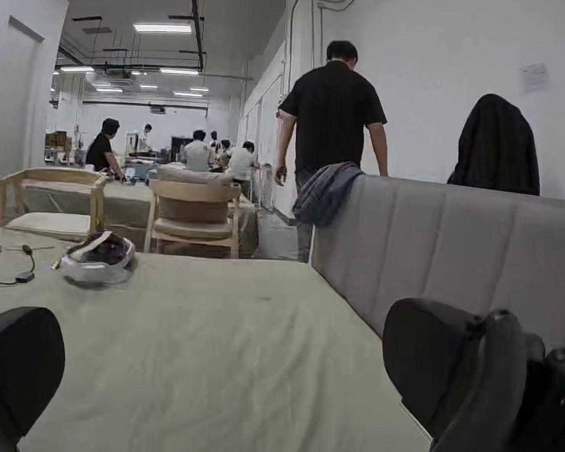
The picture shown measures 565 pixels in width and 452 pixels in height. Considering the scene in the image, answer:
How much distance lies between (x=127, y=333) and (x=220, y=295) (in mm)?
309

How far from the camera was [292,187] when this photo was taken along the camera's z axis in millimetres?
3868

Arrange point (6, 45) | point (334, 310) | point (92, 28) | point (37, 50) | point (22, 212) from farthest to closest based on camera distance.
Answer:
1. point (92, 28)
2. point (37, 50)
3. point (6, 45)
4. point (22, 212)
5. point (334, 310)

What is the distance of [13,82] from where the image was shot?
189.2 centimetres

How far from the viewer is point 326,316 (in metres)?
0.754

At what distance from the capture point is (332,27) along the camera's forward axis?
131.94 inches

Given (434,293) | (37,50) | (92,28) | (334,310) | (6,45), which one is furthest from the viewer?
(92,28)

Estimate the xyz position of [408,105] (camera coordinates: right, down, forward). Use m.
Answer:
(1.207, -1.031, 2.335)

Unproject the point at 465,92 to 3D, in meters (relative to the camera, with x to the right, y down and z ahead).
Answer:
(1.383, -0.853, 1.656)

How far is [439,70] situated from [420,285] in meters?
2.111

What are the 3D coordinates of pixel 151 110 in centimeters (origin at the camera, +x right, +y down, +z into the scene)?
(-313.1, -275.9, 591.7)

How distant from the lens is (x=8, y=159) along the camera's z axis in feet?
7.021

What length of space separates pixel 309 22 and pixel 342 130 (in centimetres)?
298.5

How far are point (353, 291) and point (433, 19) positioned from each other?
235.1cm

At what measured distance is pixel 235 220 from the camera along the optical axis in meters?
1.683

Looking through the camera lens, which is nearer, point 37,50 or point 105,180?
point 105,180

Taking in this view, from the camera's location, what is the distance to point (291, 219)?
3881 mm

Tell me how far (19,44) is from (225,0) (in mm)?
4951

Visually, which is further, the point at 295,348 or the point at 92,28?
the point at 92,28

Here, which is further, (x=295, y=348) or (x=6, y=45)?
(x=6, y=45)

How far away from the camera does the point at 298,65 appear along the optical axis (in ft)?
11.515

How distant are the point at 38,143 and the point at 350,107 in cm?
383.1

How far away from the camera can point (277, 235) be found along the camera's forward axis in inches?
136.33
